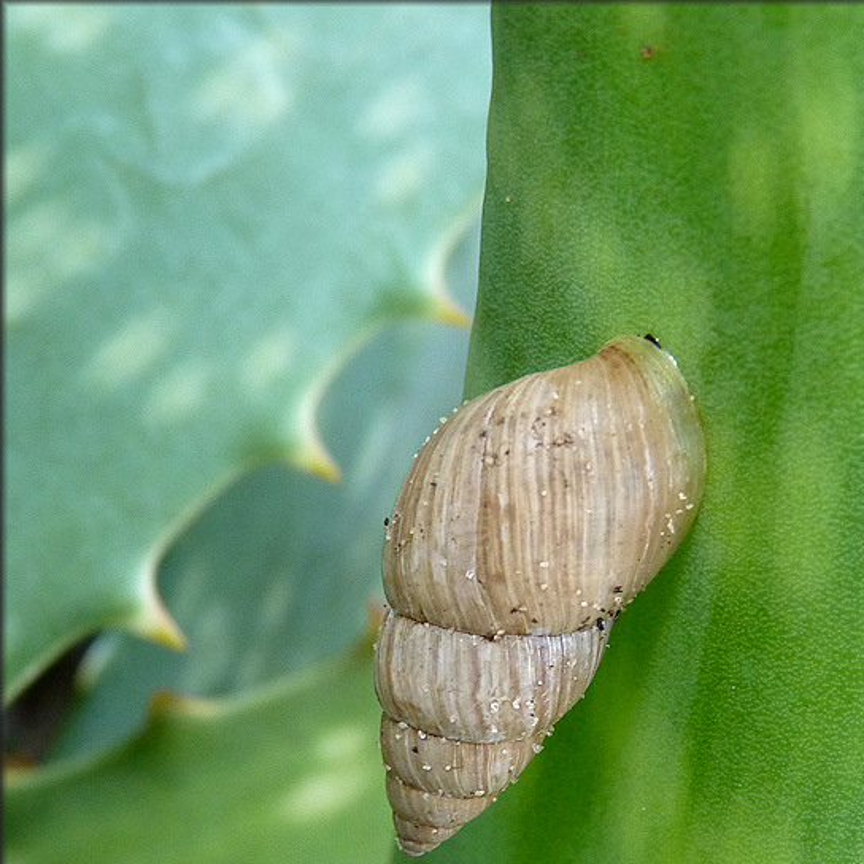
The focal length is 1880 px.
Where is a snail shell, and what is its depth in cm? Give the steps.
Pixel: (523, 570)
Opposite edges: (399, 842), (642, 337)
Size in pixels = sqrt((642 - 399)^2 + (842 - 337)^2) = 560 px
Actual size ≈ 2.1 cm
Depth = focal length * actual size / size in pixels = 1880 * 2.1 / 560 = 7.0 cm
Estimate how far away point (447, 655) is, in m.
0.074
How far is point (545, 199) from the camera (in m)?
0.066
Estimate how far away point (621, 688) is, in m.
0.072
